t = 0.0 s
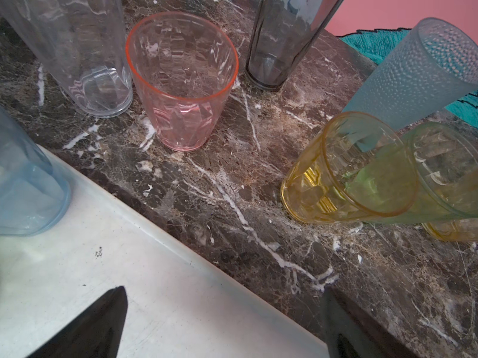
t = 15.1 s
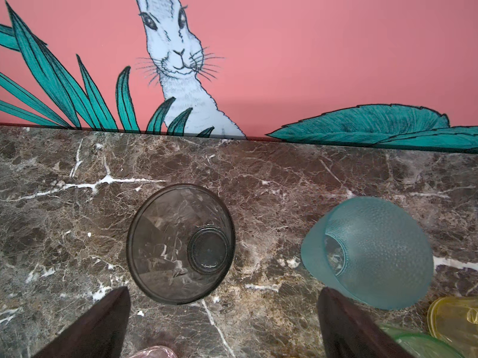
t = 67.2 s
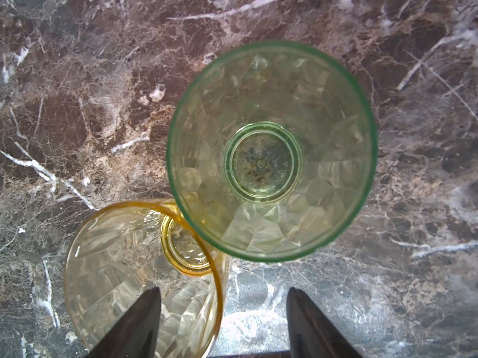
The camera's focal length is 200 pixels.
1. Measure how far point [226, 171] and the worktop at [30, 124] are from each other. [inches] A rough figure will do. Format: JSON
{"answer_in": 8}
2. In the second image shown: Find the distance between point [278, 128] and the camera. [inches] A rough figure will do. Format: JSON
{"answer_in": 13}
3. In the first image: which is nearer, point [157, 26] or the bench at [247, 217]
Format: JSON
{"answer": "point [157, 26]"}
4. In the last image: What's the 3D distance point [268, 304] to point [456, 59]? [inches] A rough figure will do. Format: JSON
{"answer_in": 9}
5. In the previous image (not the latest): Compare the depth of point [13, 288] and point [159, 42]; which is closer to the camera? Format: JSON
{"answer": "point [159, 42]"}
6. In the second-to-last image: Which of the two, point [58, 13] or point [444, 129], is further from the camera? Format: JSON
{"answer": "point [444, 129]"}
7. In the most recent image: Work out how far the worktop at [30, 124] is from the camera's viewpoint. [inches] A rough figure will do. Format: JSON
{"answer_in": 8}
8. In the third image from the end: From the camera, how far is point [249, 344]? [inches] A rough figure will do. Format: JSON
{"answer_in": 7}
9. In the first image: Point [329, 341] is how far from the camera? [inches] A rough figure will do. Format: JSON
{"answer_in": 3}
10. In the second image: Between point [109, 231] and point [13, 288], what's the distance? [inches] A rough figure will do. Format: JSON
{"answer_in": 6}
